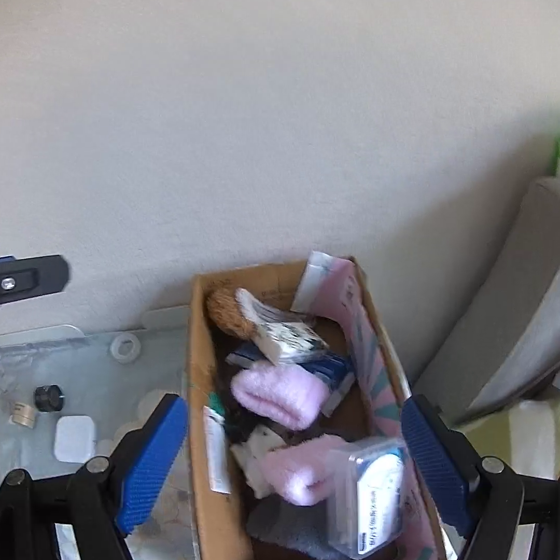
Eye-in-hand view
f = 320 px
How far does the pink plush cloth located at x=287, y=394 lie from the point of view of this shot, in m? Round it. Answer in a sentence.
Measured from the camera, the pink plush cloth located at x=287, y=394 is 0.27 m away.
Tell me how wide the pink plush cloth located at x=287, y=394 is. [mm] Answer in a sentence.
In reality, the pink plush cloth located at x=287, y=394 is 51 mm wide.
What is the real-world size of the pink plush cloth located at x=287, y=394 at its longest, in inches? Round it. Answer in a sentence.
Based on the photo, the length of the pink plush cloth located at x=287, y=394 is estimated at 3 in.
